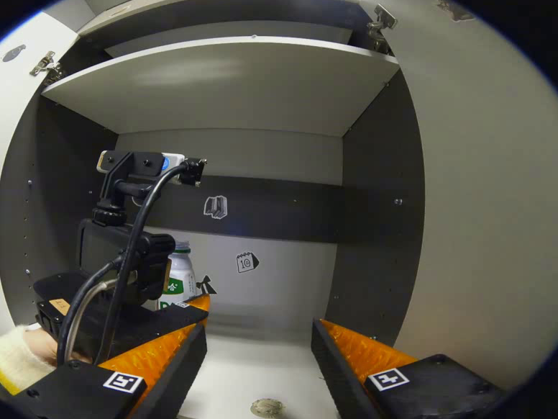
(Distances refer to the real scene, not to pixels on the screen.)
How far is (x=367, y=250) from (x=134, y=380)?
0.898ft

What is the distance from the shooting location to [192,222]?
0.384 metres

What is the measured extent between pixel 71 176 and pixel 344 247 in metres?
0.501

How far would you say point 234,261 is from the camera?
383mm

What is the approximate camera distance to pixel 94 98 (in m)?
0.231

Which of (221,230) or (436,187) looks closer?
(436,187)

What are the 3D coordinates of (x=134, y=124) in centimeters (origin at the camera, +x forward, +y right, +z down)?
(36.3, -28.3, -20.1)

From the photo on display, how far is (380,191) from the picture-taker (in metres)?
0.248

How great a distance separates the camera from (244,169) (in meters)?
0.395

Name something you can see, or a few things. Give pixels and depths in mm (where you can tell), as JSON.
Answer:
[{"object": "small round disc", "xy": [267, 407]}, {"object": "bottle", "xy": [181, 272], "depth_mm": 259}, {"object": "shelf", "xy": [224, 81], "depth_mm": 248}]

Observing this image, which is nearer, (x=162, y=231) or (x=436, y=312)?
(x=436, y=312)

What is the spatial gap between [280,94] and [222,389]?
44.8cm

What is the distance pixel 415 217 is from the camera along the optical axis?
16.7 cm

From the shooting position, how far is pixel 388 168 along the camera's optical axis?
229mm

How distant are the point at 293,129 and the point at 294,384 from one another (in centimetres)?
46.4

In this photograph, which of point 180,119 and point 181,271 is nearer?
point 181,271

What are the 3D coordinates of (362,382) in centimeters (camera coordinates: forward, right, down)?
(6.5, 3.8, 8.1)

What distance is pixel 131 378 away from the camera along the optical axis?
5.1cm
